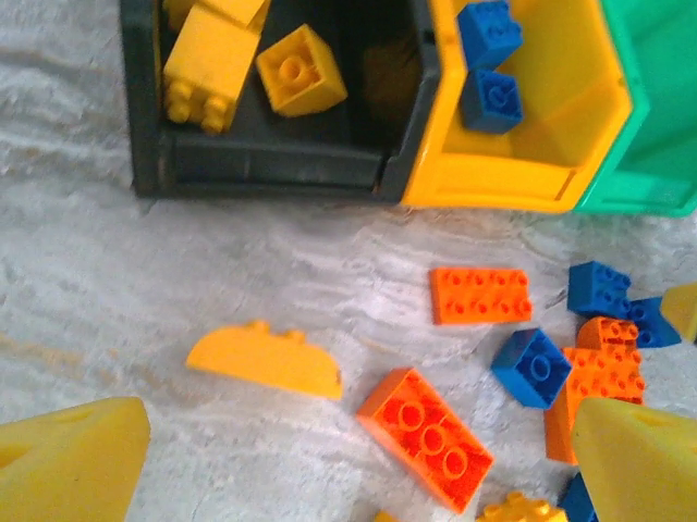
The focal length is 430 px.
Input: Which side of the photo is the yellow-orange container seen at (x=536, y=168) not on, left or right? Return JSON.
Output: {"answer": "left"}
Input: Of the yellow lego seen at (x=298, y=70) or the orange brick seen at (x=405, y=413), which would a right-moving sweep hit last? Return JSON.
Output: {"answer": "the orange brick"}
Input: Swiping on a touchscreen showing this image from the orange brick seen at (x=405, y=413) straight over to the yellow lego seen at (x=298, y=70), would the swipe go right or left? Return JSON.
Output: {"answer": "left"}
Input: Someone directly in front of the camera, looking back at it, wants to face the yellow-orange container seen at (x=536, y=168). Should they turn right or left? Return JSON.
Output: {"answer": "left"}
